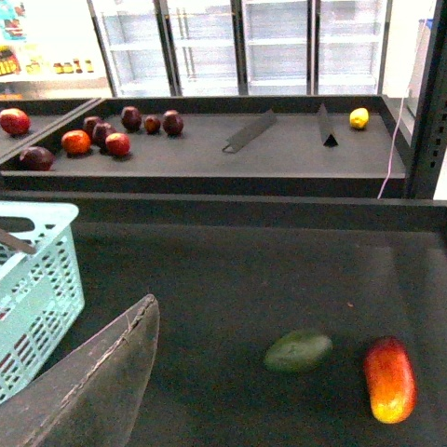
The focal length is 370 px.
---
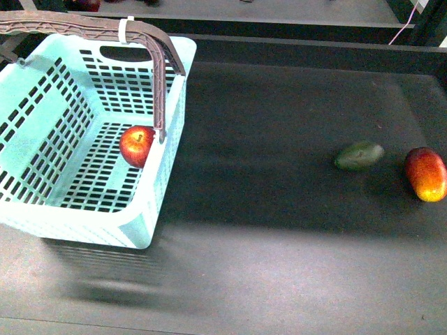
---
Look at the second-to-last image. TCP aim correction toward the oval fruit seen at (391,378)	Right: 0.129 m, down: 0.322 m
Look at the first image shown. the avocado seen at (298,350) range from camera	0.507 m
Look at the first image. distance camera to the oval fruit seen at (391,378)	0.458 m
